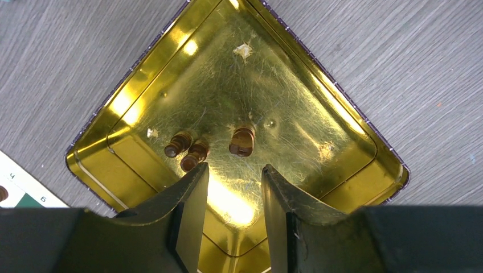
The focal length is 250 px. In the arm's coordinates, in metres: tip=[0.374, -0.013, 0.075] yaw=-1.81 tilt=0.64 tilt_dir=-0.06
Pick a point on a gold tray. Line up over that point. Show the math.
Gold tray: at (226, 74)
Where the gripper would land: (238, 157)
Error right in the image ≈ -0.013 m
Error up in the image ≈ 0.057 m
Image right, in the arm's axes = (cos(yaw), sin(yaw)) = (cos(-1.81), sin(-1.81)) = (-0.237, -0.972)
Image up, in the arm's axes = (-sin(yaw), cos(yaw)) = (0.972, -0.237)
Move = error right × image right + error up × image up = -0.013 × (-0.237, -0.972) + 0.057 × (0.972, -0.237) = (0.058, -0.001) m
New position = tip + move = (0.374, -0.013) + (0.058, -0.001) = (0.432, -0.014) m
Length of the move = √(0.058² + (-0.001)²) = 0.058 m
Lined up to begin with (within 0.02 m)? 0.058 ≥ 0.02, so no
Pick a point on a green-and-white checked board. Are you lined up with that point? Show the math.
Green-and-white checked board: at (29, 195)
Where the gripper would land: (238, 157)
Error right in the image ≈ -0.221 m
Error up in the image ≈ -0.062 m
Image right, in the arm's axes = (cos(yaw), sin(yaw)) = (cos(-1.81), sin(-1.81)) = (-0.237, -0.972)
Image up, in the arm's axes = (-sin(yaw), cos(yaw)) = (0.972, -0.237)
Move = error right × image right + error up × image up = -0.221 × (-0.237, -0.972) + (-0.062) × (0.972, -0.237) = (-0.008, 0.230) m
New position = tip + move = (0.374, -0.013) + (-0.008, 0.230) = (0.366, 0.217) m
Length of the move = √((-0.008)² + 0.230²) = 0.230 m
Lined up (within 0.02 m)? 0.230 ≥ 0.02, so no
